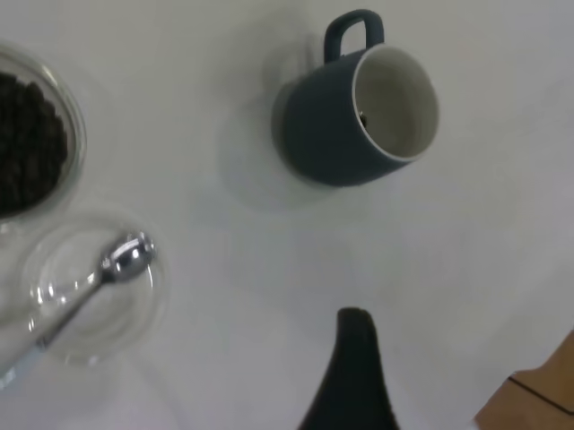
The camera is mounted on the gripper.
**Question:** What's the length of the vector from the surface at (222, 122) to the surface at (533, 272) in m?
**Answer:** 0.371

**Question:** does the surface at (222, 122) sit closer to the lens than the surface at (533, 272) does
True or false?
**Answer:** True

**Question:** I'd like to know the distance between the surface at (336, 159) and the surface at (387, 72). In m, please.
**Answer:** 0.072

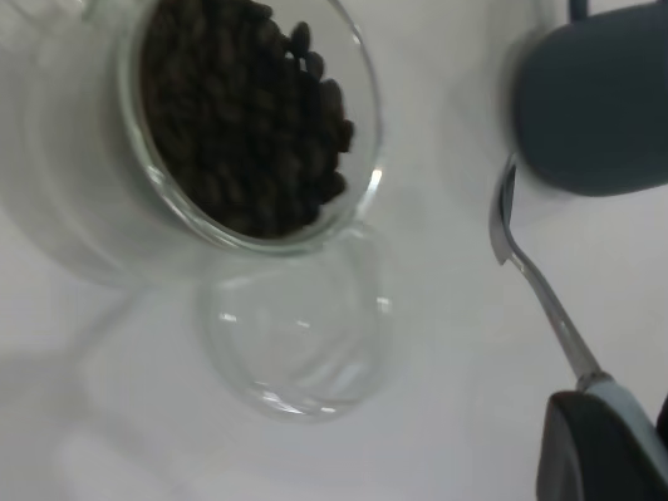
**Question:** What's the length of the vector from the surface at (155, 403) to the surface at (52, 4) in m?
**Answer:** 0.142

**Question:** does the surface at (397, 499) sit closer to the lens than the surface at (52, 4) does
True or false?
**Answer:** False

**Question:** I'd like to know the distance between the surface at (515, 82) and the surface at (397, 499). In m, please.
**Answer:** 0.224

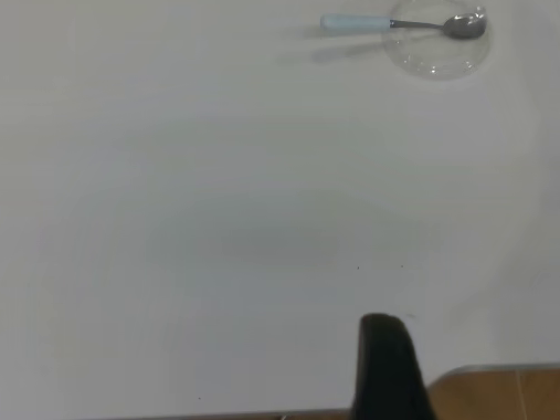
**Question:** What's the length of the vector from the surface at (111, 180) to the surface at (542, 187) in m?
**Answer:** 0.331

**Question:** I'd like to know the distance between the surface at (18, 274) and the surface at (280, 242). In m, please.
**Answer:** 0.192

